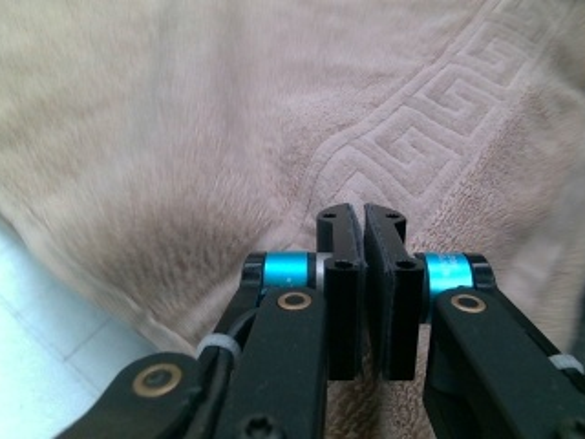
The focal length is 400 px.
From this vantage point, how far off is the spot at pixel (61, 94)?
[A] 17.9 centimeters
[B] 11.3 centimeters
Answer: [A] 17.9 centimeters
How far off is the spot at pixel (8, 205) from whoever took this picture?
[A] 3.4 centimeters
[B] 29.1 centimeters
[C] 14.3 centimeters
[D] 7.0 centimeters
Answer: [C] 14.3 centimeters
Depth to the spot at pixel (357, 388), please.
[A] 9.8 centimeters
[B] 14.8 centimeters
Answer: [A] 9.8 centimeters
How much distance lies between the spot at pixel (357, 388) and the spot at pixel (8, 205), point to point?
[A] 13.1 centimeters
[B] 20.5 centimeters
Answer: [A] 13.1 centimeters
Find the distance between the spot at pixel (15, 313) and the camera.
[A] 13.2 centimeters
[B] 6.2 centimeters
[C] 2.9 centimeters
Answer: [A] 13.2 centimeters
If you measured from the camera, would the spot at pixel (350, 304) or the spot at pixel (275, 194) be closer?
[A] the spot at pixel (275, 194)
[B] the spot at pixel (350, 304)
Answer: [B] the spot at pixel (350, 304)
